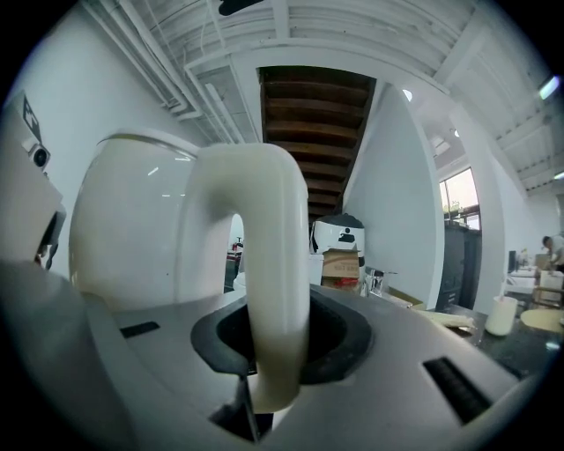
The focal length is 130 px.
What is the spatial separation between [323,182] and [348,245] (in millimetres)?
1203

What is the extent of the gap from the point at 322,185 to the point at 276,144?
0.942 m

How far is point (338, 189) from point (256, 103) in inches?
67.37

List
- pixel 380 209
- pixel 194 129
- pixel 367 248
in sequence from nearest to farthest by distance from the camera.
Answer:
1. pixel 380 209
2. pixel 367 248
3. pixel 194 129

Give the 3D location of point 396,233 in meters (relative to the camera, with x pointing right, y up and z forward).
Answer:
(0.911, -0.086, 0.895)

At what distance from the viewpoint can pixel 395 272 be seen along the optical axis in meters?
0.826

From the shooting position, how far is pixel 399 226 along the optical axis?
864mm

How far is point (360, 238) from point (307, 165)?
4.162 feet

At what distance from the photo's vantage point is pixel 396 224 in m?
0.910

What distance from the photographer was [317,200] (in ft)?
7.452

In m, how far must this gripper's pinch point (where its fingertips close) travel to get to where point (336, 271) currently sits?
1.002

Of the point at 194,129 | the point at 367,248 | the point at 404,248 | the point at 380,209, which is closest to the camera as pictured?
the point at 404,248

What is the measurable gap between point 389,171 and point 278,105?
4.635ft

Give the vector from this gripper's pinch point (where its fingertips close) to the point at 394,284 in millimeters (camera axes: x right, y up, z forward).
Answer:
(857, -416, 694)

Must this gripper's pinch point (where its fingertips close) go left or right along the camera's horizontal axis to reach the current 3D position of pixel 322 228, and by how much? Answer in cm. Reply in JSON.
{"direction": "right", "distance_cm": 40.6}

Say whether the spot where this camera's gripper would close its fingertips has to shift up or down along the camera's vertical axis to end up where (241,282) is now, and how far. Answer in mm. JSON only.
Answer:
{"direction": "down", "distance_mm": 396}

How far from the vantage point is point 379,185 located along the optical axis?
47.10 inches

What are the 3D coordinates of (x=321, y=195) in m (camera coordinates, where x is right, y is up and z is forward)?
(0.652, 0.480, 2.261)

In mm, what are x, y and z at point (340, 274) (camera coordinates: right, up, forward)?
(440, -397, 954)

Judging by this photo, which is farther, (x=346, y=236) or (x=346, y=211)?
(x=346, y=211)

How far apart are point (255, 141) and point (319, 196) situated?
1593 millimetres

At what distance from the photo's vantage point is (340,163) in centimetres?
175.8

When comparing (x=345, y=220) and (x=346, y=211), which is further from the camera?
(x=346, y=211)

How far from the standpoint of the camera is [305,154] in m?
1.725

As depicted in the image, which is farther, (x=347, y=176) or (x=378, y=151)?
(x=347, y=176)

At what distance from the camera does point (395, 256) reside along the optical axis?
2.837 ft

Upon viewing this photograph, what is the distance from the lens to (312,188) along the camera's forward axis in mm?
2111
